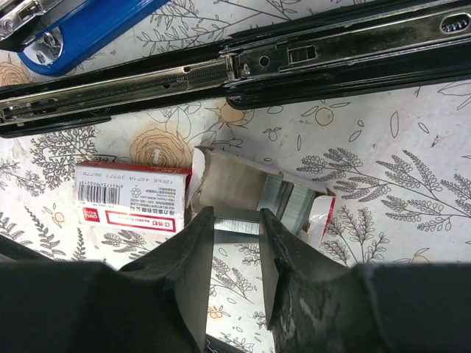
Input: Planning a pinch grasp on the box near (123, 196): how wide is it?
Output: About 1.5 inches
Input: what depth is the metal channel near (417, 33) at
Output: About 4.2 inches
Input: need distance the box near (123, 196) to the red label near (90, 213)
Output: About 1.0 inches
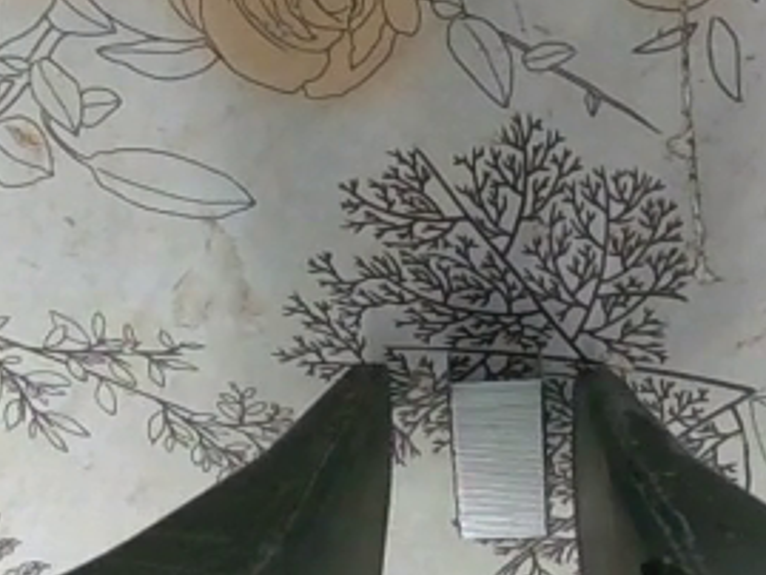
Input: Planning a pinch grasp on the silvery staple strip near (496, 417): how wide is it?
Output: About 0.5 inches
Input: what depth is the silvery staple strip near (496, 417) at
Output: About 6.0 inches
